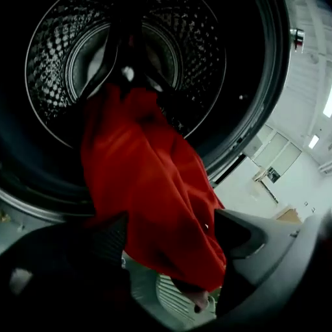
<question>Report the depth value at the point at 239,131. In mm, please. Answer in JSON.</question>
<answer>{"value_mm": 154}</answer>
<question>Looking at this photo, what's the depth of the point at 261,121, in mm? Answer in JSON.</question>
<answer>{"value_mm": 148}</answer>
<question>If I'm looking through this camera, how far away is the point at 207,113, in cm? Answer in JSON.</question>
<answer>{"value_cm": 20.2}</answer>
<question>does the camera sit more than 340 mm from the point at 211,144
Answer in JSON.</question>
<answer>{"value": false}</answer>
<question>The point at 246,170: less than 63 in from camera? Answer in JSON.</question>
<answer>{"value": false}</answer>
